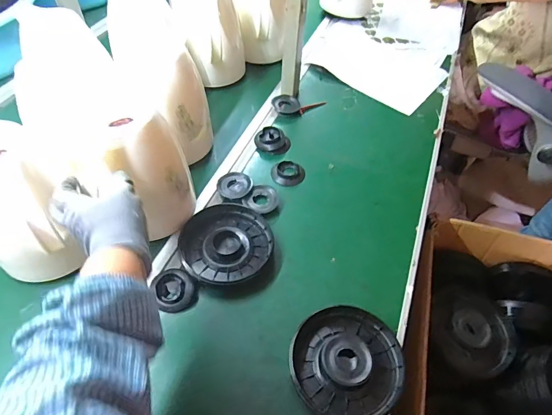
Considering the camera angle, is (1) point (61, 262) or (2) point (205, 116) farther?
(2) point (205, 116)

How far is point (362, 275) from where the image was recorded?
0.576 metres

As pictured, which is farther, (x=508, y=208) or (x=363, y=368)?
(x=508, y=208)

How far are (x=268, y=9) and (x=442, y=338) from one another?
0.721 m

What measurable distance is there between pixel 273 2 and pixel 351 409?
0.770 metres

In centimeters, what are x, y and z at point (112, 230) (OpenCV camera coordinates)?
(-16.6, 2.3, 38.2)

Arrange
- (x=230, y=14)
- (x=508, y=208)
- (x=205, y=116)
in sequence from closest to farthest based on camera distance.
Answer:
(x=205, y=116), (x=230, y=14), (x=508, y=208)

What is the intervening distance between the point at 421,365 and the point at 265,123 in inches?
20.38

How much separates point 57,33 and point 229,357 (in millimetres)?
606

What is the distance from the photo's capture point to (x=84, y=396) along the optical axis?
268 mm

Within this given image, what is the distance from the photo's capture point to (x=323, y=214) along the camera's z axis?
0.647 m

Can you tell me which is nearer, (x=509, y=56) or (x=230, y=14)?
(x=230, y=14)

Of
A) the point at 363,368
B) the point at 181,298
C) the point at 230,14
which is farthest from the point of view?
the point at 230,14

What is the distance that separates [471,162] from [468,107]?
0.431 meters

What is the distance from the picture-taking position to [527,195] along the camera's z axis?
178.9 cm

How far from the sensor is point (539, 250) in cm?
71.3

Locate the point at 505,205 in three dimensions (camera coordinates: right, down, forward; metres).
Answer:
(0.977, -0.008, 1.608)

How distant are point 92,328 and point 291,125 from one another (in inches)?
23.08

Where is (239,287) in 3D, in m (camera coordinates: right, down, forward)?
(-0.054, 0.118, 0.560)

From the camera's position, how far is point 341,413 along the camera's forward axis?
0.451 meters

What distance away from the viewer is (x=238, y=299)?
552 millimetres

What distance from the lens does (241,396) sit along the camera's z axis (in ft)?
1.509

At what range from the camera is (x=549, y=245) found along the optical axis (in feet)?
2.319
